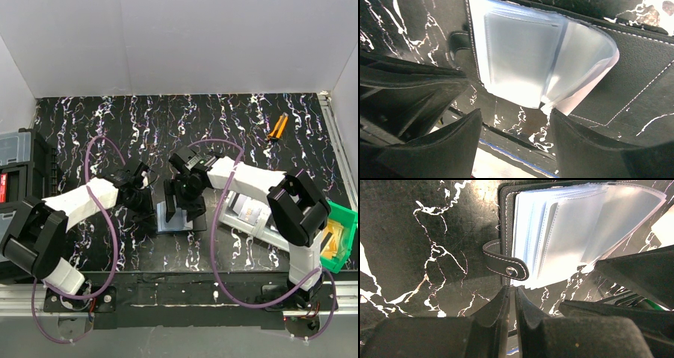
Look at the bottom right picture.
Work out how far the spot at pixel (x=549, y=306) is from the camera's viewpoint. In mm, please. Roughly 258 millimetres
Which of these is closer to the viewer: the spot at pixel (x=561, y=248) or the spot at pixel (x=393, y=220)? The spot at pixel (x=393, y=220)
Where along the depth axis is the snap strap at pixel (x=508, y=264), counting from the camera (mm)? Roughly 117 millimetres
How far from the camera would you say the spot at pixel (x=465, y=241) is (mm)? Roughly 124 millimetres
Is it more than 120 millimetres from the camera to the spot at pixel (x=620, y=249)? Yes
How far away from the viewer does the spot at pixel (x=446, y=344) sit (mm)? Roughly 30 millimetres
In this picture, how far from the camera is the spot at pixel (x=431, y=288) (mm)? Roughly 141 millimetres
